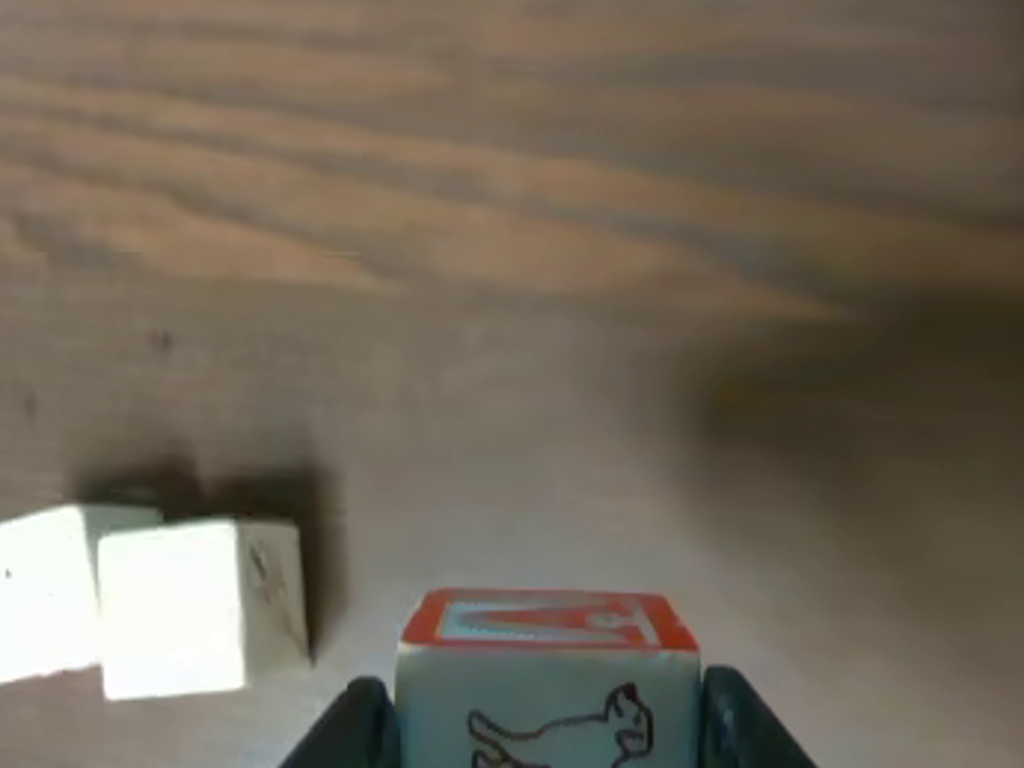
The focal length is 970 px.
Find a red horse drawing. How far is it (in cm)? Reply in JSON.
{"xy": [559, 760], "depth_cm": 8.6}
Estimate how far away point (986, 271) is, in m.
0.19
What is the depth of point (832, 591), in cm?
18.9
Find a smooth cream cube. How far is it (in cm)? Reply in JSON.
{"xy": [203, 597], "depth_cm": 18.5}
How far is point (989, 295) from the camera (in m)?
0.19
